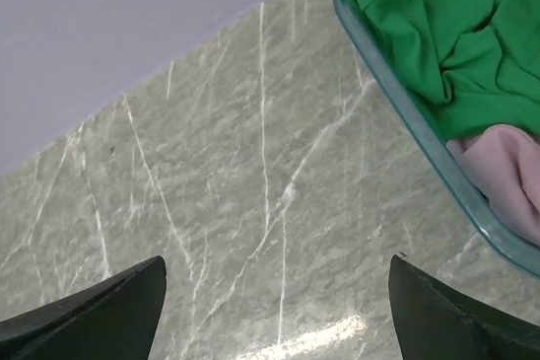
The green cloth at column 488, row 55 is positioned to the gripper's right.
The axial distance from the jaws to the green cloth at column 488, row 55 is 8.5 inches.
